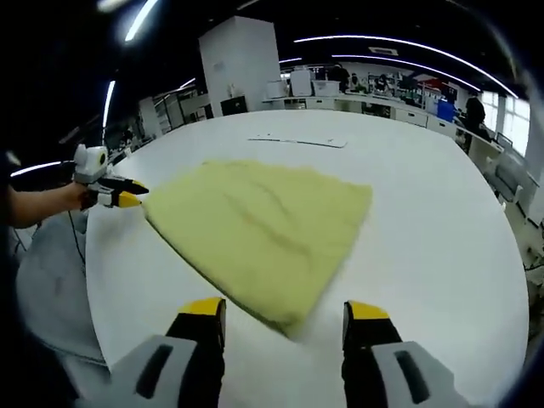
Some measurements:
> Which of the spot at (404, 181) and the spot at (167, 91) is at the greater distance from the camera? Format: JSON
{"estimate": "spot at (167, 91)"}
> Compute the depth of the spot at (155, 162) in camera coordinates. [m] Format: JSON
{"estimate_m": 0.559}
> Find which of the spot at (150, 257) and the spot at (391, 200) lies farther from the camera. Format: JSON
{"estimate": "spot at (391, 200)"}
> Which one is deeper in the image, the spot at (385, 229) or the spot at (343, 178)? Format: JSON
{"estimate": "spot at (343, 178)"}
